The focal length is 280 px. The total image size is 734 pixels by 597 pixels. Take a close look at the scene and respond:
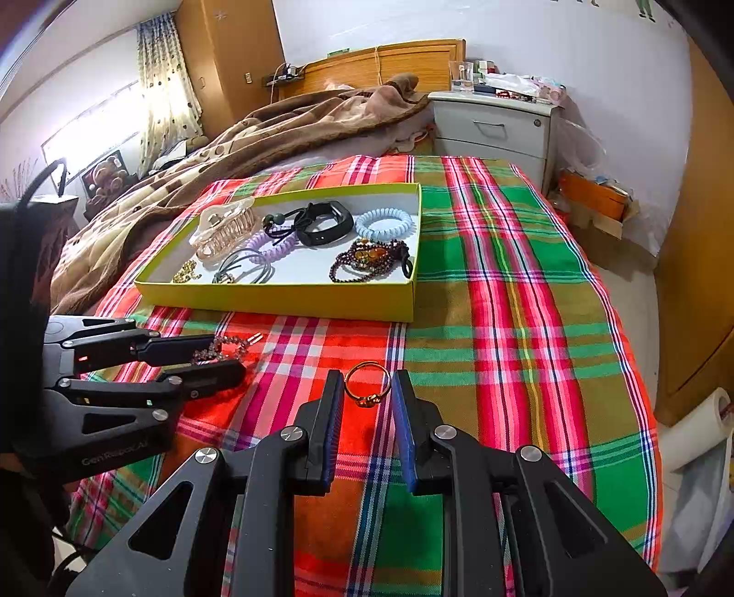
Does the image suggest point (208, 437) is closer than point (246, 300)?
Yes

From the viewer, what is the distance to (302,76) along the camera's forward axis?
1.393 metres

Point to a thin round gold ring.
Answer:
(367, 384)

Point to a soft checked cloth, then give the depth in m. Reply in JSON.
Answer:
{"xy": [482, 294], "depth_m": 0.186}

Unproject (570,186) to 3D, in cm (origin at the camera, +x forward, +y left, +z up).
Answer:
(75.5, -74.9, 44.2)

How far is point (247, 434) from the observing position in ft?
0.456

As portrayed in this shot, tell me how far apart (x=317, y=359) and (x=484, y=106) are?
0.872 m

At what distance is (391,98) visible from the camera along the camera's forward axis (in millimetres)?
754

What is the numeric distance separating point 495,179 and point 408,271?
0.233 metres

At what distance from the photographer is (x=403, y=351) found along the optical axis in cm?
16.7

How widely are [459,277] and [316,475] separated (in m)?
0.173

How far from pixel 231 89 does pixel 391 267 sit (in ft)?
7.017

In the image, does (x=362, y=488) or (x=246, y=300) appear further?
(x=246, y=300)

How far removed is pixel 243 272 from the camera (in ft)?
0.799

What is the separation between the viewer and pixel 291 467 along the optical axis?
0.219 ft

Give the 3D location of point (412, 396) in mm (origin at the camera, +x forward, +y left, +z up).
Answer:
(100, -17, -32)

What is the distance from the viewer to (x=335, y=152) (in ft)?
2.098

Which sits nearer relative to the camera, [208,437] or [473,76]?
[208,437]

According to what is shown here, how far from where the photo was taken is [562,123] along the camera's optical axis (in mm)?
653
